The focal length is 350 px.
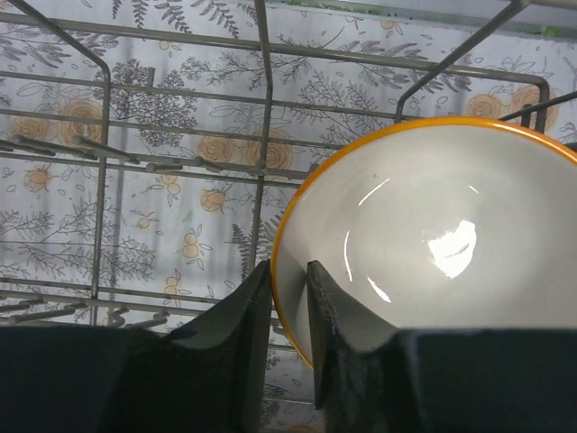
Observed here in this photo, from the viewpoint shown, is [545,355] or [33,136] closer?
[545,355]

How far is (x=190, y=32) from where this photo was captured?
27.3cm

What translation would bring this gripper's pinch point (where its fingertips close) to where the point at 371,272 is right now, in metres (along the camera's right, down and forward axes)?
(0.037, 0.005, 0.010)

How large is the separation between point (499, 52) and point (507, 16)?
0.619ft

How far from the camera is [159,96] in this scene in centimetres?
27.4

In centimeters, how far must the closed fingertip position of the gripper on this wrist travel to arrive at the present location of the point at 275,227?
13.3

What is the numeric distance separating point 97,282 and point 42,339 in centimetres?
28.3

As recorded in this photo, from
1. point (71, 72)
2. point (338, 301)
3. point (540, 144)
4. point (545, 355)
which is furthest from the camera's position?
point (71, 72)

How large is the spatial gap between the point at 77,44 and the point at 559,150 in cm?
23.4

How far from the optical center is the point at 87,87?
0.273 meters

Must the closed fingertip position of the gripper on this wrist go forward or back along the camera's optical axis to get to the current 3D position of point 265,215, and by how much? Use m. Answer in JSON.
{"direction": "forward", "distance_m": 0.132}

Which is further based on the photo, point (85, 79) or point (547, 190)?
point (85, 79)

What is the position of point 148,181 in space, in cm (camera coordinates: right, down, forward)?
(-11.3, -3.1, 27.8)

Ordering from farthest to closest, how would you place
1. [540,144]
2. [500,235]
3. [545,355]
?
[500,235] → [540,144] → [545,355]

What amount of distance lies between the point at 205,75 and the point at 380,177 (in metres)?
0.194

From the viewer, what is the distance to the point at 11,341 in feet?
0.112

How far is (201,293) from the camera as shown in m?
0.283

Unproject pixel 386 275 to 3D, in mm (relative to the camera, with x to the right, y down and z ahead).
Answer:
(43, 25, 159)

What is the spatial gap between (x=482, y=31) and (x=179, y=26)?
22.5cm

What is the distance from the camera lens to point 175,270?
0.282 m

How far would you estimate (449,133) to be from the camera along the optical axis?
12.2 cm

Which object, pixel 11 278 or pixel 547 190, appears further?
pixel 11 278

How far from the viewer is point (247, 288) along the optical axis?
10.8cm

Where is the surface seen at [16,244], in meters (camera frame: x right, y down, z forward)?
(-0.220, 0.019, 0.279)

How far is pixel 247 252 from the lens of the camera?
283mm

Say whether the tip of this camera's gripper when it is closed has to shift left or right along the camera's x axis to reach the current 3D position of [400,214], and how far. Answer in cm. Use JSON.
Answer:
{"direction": "right", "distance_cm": 4.7}
